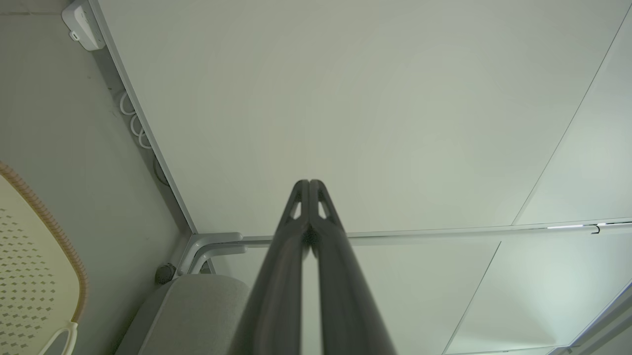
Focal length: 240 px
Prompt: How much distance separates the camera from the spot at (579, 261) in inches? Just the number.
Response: 38.2

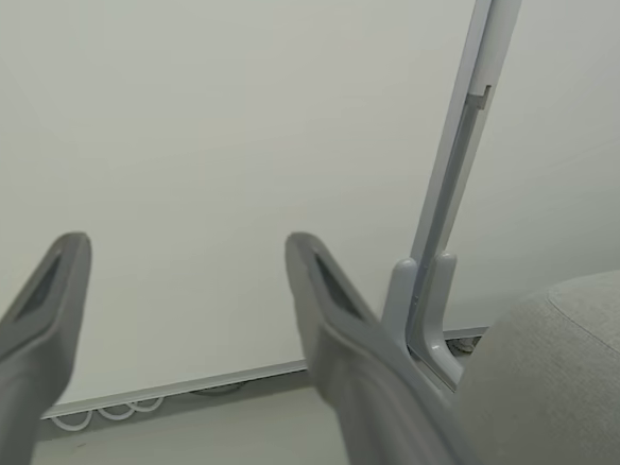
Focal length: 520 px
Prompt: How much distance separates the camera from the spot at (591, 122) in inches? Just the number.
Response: 35.4

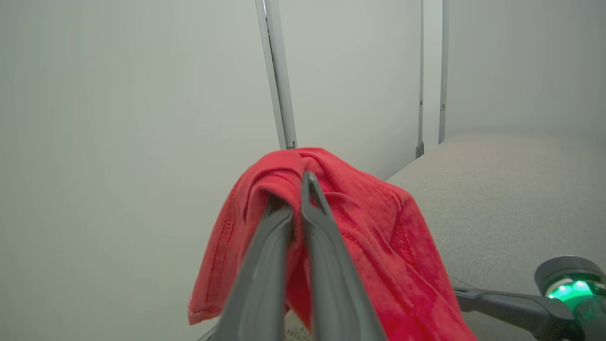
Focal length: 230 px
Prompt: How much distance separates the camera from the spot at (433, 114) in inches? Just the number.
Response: 57.8

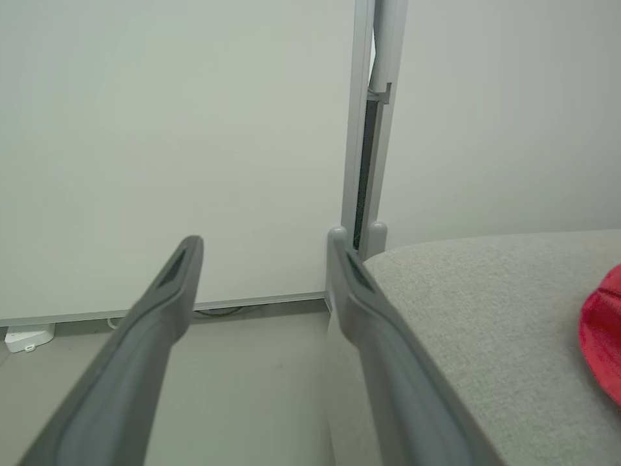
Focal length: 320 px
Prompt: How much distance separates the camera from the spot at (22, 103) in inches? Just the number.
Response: 16.4

